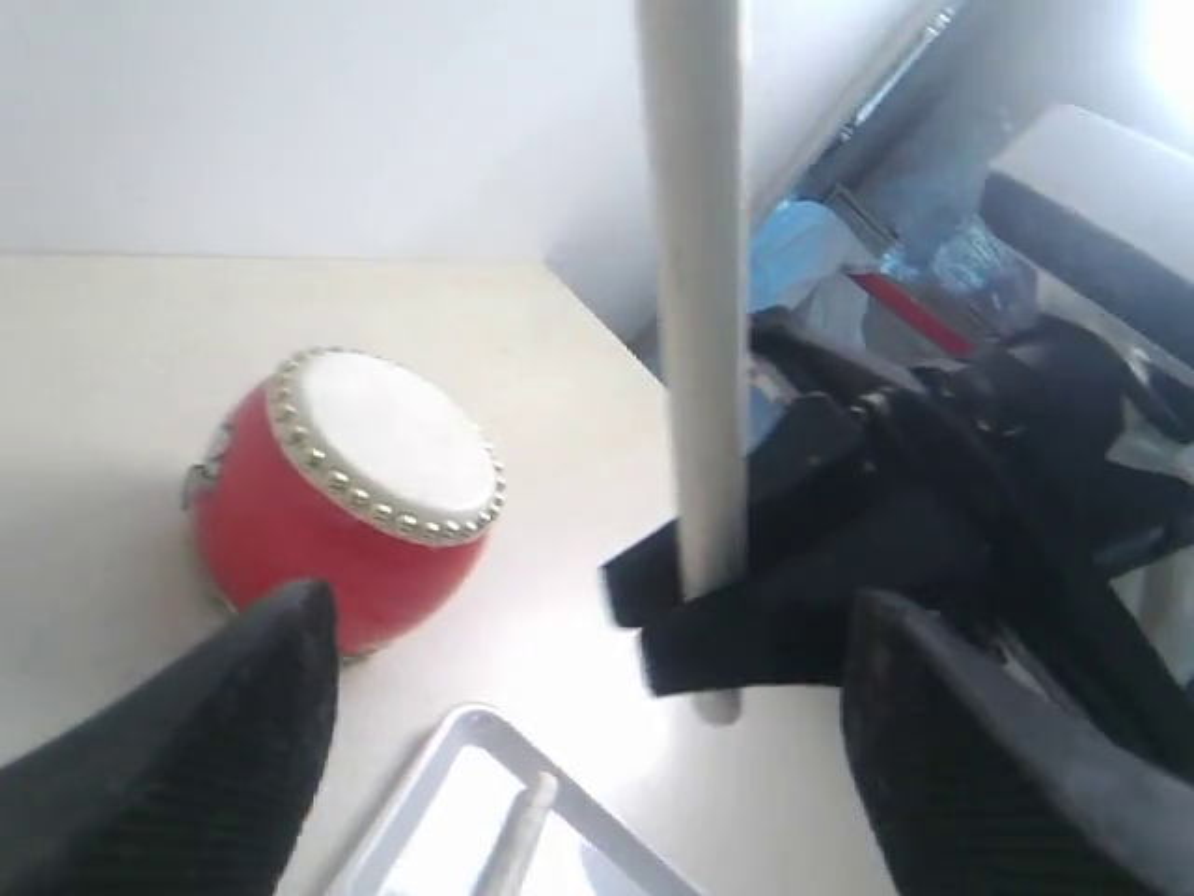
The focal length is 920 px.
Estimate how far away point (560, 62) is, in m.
0.789
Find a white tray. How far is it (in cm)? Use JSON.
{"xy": [439, 773], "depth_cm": 44.0}
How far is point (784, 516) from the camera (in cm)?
18.9
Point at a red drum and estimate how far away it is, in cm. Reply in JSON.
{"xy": [346, 482], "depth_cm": 39.1}
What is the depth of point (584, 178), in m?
0.992
